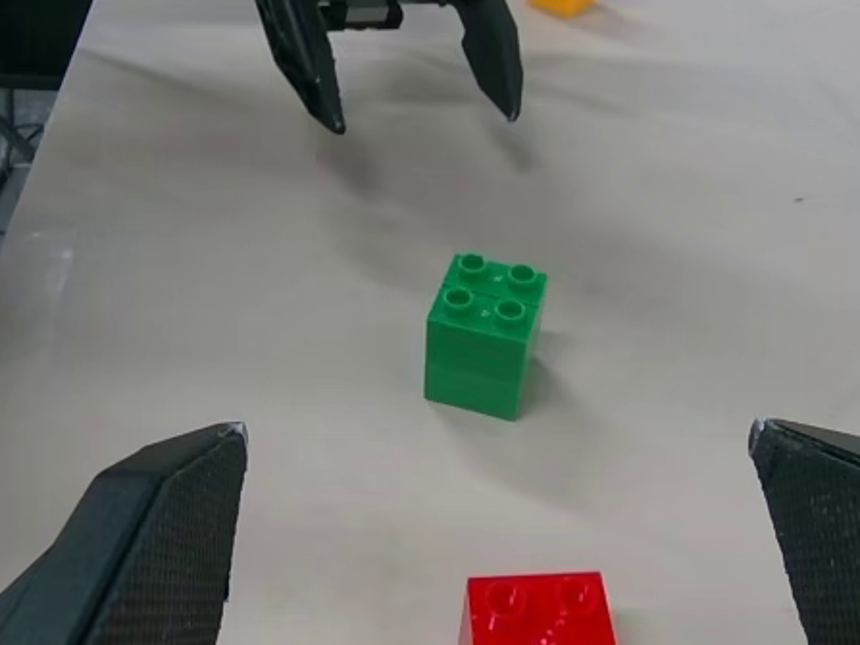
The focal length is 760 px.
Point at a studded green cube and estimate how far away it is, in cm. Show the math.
Pixel: (483, 324)
Opposite edges: (464, 407), (498, 262)
Size in pixels = √((498 − 464)² + (407 − 262)²) = 149 px
Physical size ≈ 4.6 cm
Distance from the camera = focal length × physical size / size in pixels = 760 × 4.6 / 149 = 23.5 cm
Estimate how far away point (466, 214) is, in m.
0.309
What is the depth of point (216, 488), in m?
0.087
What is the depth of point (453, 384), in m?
0.238
